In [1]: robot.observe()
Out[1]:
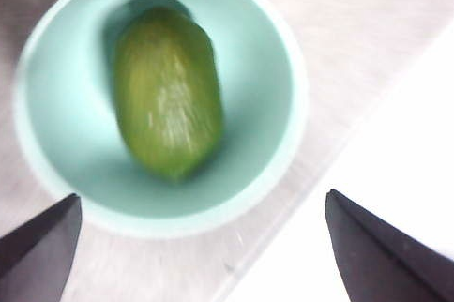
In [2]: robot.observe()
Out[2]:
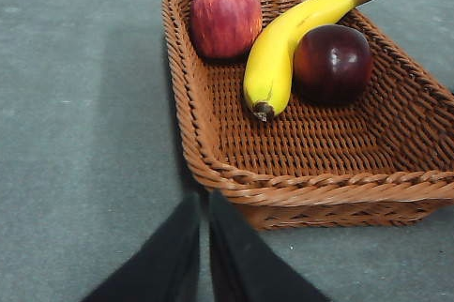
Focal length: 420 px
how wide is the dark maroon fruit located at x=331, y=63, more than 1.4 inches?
yes
